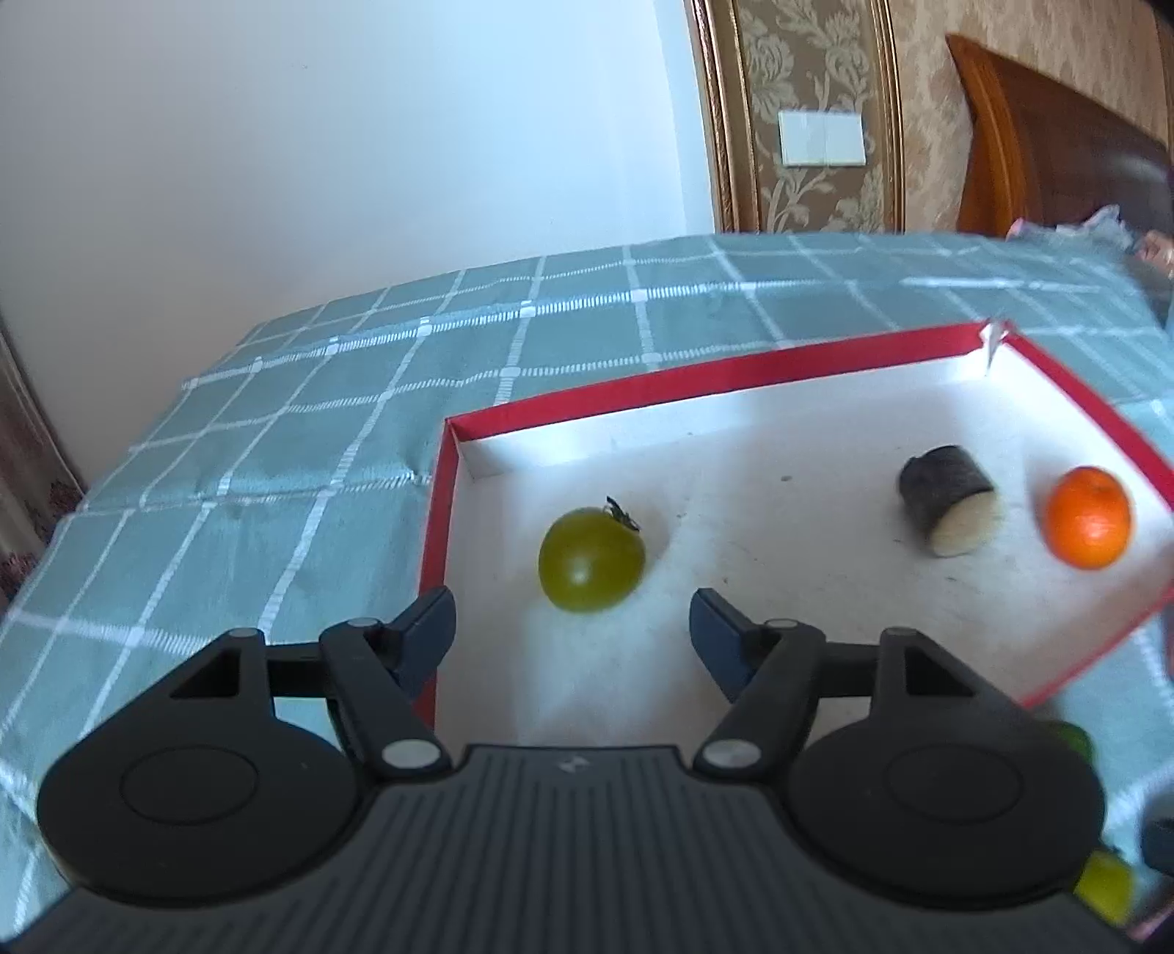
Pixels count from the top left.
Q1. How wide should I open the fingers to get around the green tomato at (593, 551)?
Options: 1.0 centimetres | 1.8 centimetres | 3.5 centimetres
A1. 3.5 centimetres

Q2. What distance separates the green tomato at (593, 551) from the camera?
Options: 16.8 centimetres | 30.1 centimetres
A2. 16.8 centimetres

